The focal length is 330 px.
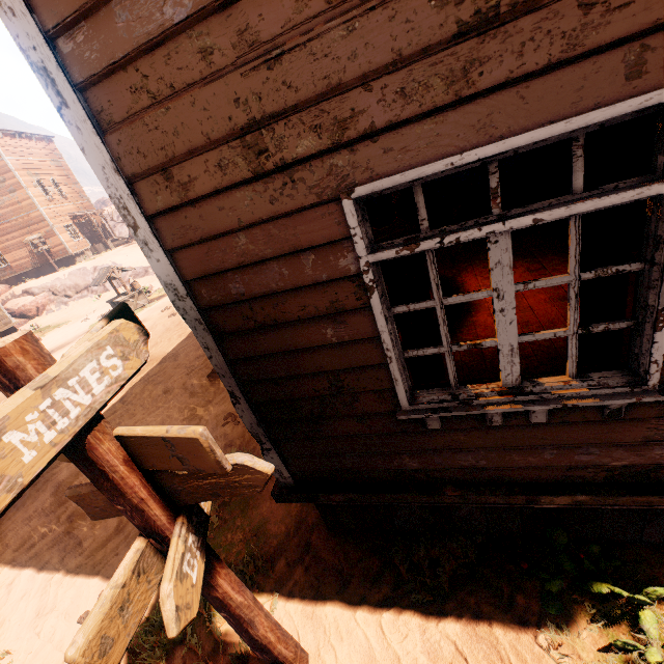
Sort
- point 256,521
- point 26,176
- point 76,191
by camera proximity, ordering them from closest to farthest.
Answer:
point 256,521, point 26,176, point 76,191

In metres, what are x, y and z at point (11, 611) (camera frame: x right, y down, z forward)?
(-4.00, 3.50, 4.15)

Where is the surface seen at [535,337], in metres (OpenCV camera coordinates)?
(1.18, 0.03, 1.92)

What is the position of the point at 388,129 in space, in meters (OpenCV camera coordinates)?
(0.26, -0.92, 1.51)

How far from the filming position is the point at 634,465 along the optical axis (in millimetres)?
2176

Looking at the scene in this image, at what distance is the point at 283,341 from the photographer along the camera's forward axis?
2.27 meters

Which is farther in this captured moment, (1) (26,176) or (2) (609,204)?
(1) (26,176)

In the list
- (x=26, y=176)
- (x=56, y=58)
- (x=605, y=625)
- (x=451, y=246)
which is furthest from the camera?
(x=26, y=176)

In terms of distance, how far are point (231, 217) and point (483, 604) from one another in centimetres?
350

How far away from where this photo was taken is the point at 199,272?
6.93 feet

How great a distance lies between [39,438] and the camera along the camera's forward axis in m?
1.22

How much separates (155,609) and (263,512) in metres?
1.39

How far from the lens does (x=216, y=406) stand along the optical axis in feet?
22.0

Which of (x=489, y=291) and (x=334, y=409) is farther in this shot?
(x=334, y=409)

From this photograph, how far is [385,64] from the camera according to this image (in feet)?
4.53

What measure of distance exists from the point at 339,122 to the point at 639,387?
6.99 ft

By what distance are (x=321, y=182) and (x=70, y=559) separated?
594 centimetres

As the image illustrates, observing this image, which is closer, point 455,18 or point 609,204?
point 455,18

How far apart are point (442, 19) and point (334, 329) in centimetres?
152

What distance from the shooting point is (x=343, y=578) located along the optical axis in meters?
3.21

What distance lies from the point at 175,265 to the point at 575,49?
220cm

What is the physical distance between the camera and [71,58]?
163 cm

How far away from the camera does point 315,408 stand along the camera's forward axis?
2.54 meters
